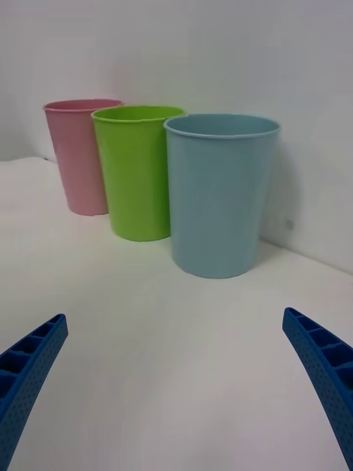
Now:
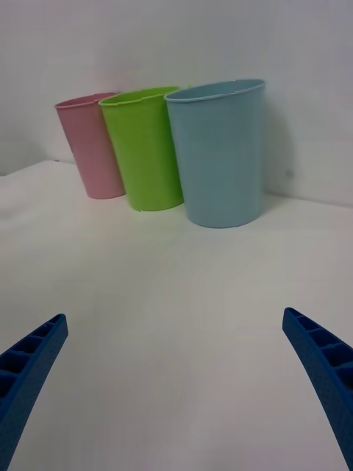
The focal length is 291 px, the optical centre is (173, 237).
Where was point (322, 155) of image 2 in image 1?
[329, 213]
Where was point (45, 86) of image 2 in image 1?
[41, 79]
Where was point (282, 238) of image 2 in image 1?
[275, 301]
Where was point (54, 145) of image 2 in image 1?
[42, 142]
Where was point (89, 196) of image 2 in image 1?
[70, 208]
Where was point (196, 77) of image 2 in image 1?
[205, 103]
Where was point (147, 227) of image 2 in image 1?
[126, 260]
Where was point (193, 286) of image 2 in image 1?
[167, 352]
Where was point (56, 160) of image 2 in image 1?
[43, 157]
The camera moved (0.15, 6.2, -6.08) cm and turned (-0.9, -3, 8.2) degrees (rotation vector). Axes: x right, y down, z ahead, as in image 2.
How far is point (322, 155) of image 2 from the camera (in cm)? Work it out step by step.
In image 1: (329, 213)
Lens distortion: small
Without the rotation = (329, 213) rotated by (0.9, 3, -8.2) degrees = (344, 184)
Shift in y = 184 - 155 = 29 px
Pixels from centre = 184 - 237 = -53 px
Depth = (focal length * move down - pixels from centre * move ahead) / shift = (291 * 6.2 - (-53) * (-6.08)) / 29 = (1804.2 - 322.24) / 29 = 1481.96 / 29 = 51.1 cm
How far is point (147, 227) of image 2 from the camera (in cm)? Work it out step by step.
In image 1: (126, 260)
Lens distortion: small
Without the rotation = (126, 260) rotated by (0.9, 3, -8.2) degrees = (145, 261)
Shift in y = 261 - 227 = 34 px
Pixels from centre = 261 - 237 = 24 px
Depth = (focal length * move down - pixels from centre * move ahead) / shift = (291 * 6.2 - 24 * (-6.08)) / 34 = (1804.2 - (-145.92)) / 34 = 1950.12 / 34 = 57.4 cm
